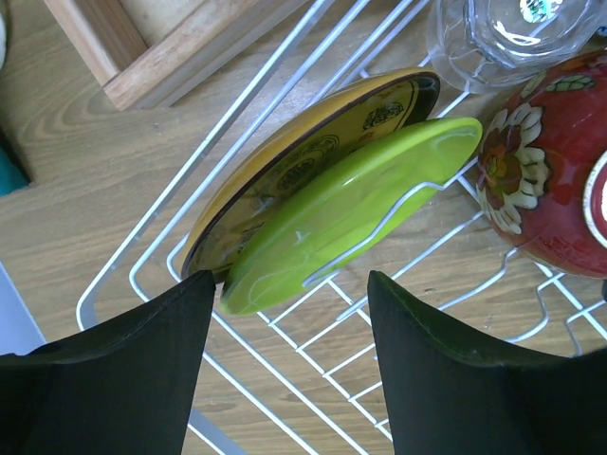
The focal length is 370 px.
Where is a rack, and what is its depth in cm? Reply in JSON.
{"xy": [142, 250], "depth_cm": 31.7}
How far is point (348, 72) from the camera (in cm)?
23.4
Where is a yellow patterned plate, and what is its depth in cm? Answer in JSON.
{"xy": [389, 101], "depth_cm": 14.1}
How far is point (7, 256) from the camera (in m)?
0.354
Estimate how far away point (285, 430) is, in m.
0.353
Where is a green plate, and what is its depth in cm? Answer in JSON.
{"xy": [321, 225], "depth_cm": 13.6}
